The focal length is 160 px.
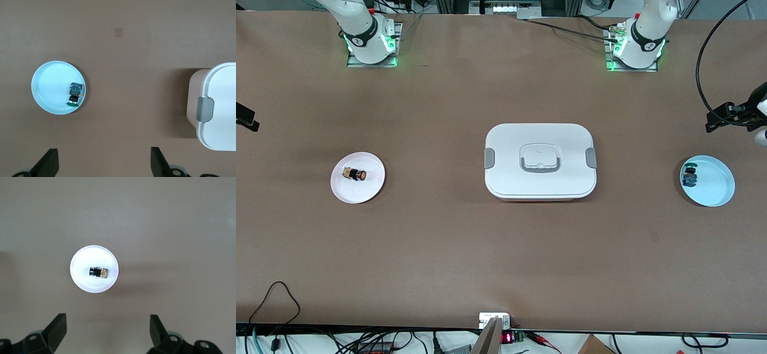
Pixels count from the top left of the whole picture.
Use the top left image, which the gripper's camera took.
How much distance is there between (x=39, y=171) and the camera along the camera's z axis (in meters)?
0.112

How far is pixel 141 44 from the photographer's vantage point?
0.519m

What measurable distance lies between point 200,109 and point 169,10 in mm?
324

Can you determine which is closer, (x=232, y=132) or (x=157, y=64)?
(x=232, y=132)

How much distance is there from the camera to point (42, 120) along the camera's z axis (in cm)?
56.1

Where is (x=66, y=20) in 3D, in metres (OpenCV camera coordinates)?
(-0.168, -0.221, 0.506)

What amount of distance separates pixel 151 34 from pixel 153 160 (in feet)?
1.488

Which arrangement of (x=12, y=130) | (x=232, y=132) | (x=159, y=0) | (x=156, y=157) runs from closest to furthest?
(x=156, y=157), (x=232, y=132), (x=159, y=0), (x=12, y=130)

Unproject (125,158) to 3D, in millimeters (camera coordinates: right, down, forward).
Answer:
(27, 264, 586)

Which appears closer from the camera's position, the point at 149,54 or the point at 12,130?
the point at 149,54

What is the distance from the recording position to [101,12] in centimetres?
50.3

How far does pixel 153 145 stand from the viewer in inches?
22.72

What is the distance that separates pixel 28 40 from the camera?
1.693 feet

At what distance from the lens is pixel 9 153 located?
0.583 meters

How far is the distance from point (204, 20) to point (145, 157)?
1.684 feet

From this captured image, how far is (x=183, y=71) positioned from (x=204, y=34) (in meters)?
0.134

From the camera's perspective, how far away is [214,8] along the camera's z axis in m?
0.502
